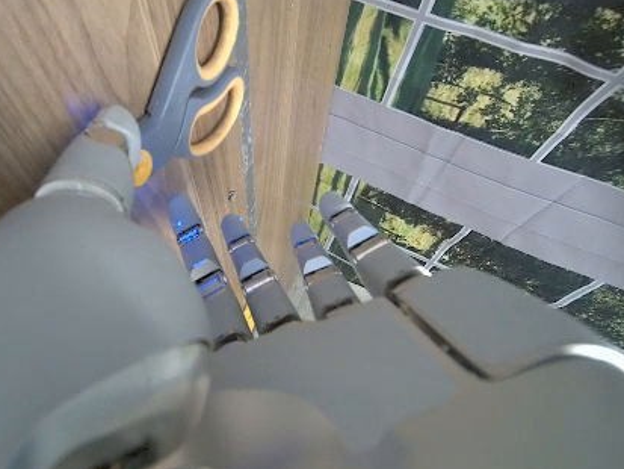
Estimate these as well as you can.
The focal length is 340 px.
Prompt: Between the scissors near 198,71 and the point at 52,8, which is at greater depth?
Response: the scissors near 198,71

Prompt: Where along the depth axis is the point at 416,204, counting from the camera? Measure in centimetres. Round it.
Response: 65 centimetres

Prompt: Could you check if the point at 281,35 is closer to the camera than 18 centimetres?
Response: no

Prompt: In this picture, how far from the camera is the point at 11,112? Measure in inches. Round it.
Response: 4 inches

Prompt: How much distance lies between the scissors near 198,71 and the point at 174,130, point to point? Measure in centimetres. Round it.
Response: 3 centimetres

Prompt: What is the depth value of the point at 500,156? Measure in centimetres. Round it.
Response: 52 centimetres

